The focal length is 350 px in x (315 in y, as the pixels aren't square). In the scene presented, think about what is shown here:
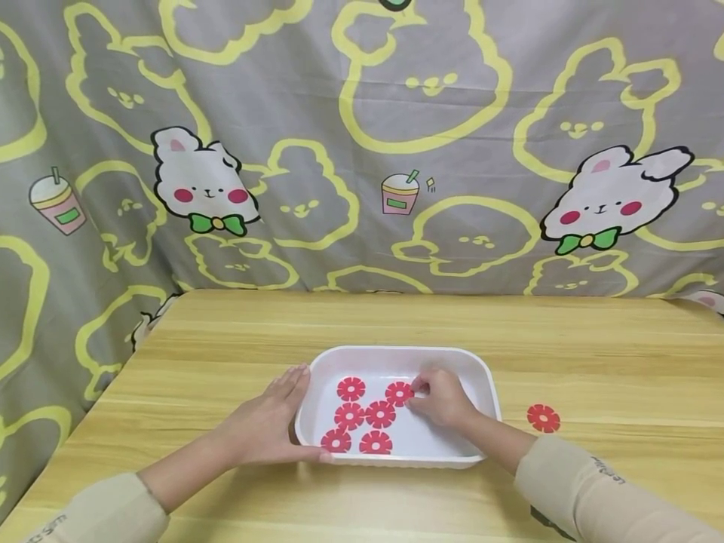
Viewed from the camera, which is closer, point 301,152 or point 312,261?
point 301,152

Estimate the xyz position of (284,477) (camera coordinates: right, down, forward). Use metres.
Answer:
(-0.094, 0.279, 0.433)

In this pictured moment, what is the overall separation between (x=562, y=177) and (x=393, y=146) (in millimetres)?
245

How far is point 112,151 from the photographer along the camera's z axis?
1.781 ft

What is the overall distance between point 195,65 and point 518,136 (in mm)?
399

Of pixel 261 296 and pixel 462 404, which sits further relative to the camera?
pixel 261 296

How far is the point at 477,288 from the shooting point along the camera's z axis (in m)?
0.64

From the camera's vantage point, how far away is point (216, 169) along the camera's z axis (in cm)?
52.2

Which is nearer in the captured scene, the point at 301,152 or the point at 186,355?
the point at 301,152

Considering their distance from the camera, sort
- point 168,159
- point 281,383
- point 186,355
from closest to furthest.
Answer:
point 281,383 < point 168,159 < point 186,355

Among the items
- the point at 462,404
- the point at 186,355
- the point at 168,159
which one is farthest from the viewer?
the point at 186,355

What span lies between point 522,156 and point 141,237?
62.9 centimetres

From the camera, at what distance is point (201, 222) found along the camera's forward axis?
1.974 feet

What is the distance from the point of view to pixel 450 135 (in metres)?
0.45

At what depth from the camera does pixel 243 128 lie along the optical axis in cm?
45.8

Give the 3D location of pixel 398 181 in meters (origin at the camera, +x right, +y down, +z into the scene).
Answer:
(0.051, -0.140, 0.494)

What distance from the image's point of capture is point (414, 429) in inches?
18.27

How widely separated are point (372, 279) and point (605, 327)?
0.41 metres

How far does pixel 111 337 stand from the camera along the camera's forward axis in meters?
0.56

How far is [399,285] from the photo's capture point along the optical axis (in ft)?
2.17

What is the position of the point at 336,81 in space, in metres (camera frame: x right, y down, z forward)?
(-0.030, -0.248, 0.417)

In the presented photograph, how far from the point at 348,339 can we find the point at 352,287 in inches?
4.86

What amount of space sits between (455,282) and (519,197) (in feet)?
0.66
